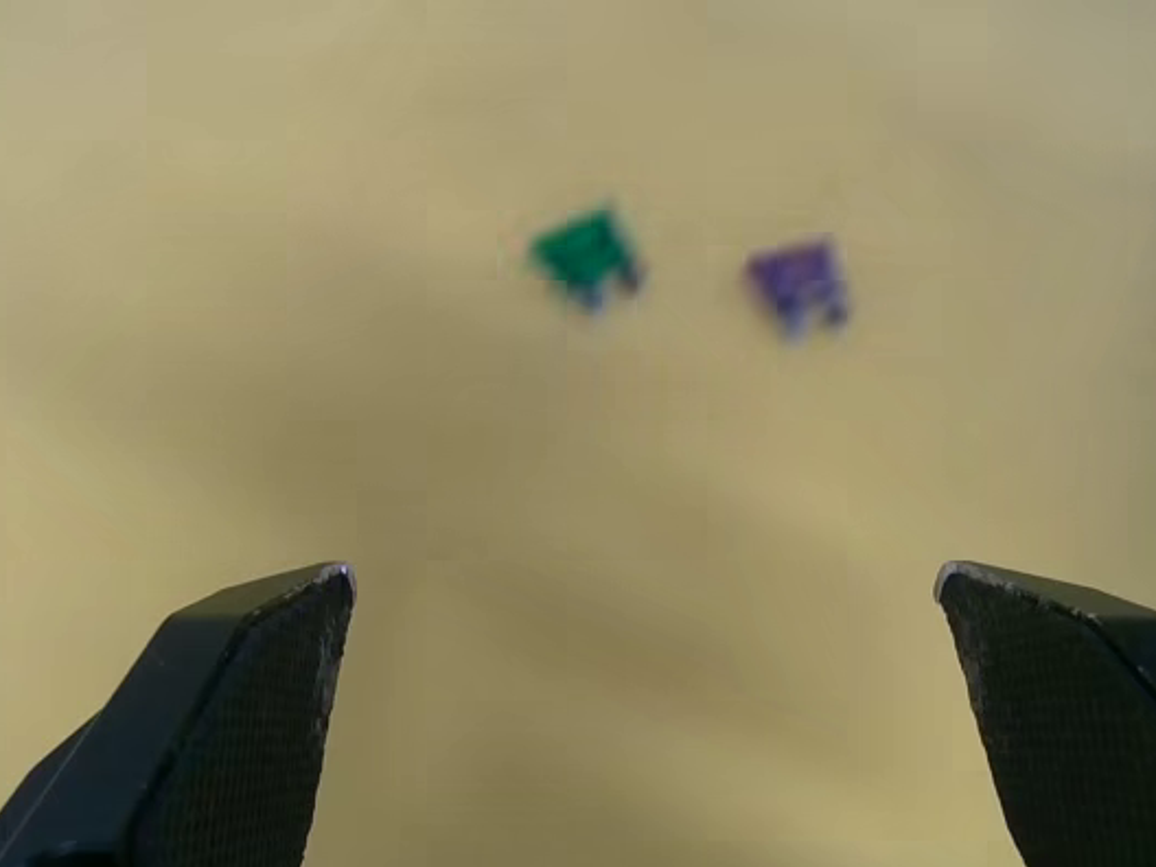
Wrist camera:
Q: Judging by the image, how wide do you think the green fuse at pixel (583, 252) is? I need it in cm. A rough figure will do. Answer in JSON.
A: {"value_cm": 2}
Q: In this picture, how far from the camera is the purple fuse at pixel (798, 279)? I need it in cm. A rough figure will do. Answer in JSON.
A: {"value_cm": 19}
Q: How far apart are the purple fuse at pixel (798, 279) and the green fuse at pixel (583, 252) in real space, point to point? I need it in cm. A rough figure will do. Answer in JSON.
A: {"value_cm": 5}
